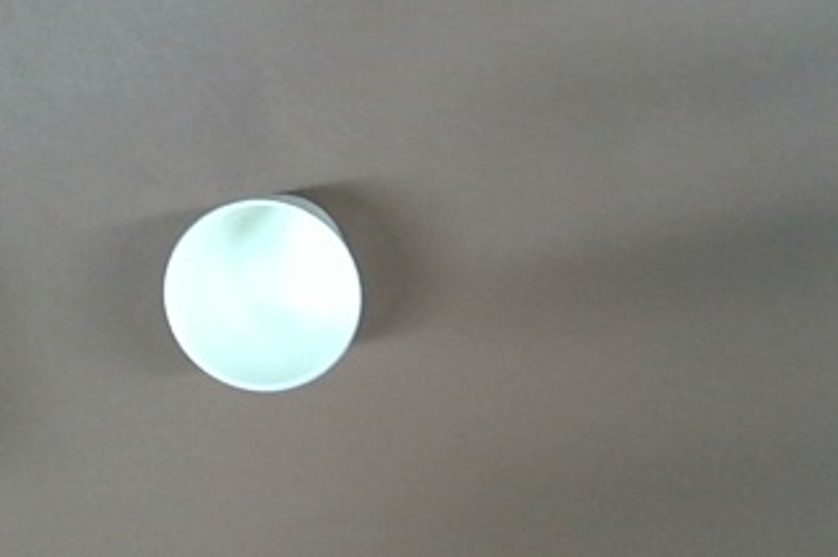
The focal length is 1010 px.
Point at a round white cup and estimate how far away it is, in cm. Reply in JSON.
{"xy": [264, 274], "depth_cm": 47.7}
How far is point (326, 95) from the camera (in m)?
0.461
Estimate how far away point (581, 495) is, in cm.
50.0
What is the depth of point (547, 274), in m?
0.476
